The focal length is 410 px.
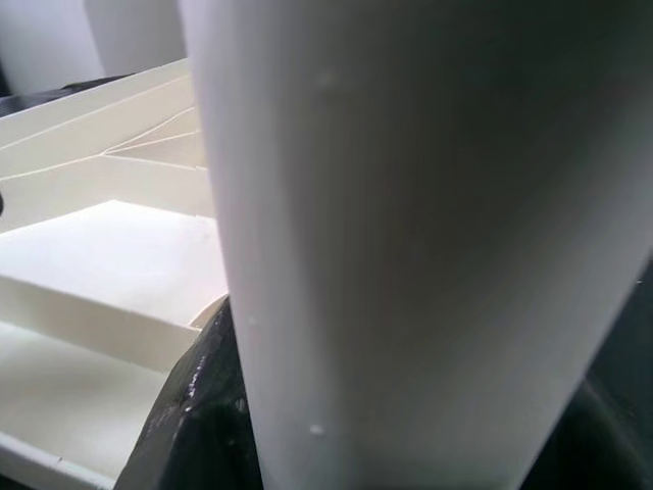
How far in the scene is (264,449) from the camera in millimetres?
62

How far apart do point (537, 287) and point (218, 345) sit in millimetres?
47

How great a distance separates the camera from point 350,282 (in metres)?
0.05

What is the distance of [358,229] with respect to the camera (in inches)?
1.91

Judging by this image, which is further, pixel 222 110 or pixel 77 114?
pixel 77 114

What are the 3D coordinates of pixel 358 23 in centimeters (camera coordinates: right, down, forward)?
(0.3, -2.2, 4.1)

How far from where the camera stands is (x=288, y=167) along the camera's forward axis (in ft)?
0.16

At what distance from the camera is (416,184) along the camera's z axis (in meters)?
0.04

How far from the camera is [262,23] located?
44 mm

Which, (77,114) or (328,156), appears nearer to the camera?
(328,156)

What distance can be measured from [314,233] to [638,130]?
0.126 feet

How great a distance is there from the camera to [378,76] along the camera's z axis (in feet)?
0.14

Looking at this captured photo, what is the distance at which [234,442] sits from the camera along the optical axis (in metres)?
0.06

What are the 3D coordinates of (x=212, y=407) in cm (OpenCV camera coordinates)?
(-1.6, 2.4, 5.9)

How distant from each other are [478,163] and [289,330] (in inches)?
1.26

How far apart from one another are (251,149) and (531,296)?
0.132 ft

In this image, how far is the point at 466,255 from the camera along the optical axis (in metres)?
0.05

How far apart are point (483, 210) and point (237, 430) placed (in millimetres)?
47

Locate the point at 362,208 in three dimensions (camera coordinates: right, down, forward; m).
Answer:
(0.004, -0.004, 0.047)

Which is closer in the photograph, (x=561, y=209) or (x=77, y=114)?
(x=561, y=209)
